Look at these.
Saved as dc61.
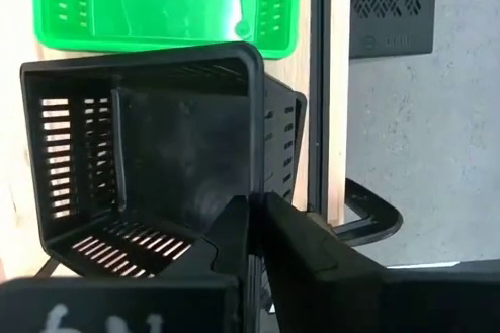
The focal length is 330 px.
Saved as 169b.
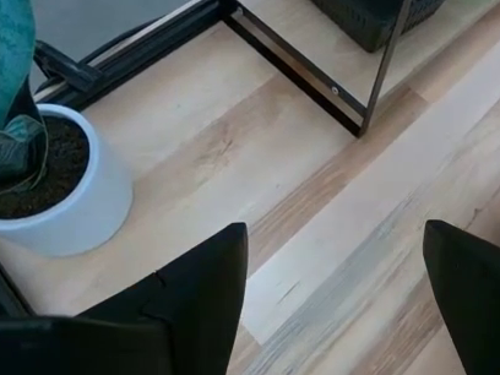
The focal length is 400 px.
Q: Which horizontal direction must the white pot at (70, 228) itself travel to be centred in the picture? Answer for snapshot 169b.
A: Right.
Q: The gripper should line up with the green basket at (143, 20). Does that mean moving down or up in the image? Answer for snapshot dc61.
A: Up.
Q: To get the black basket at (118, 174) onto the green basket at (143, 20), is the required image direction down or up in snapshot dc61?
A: Up.
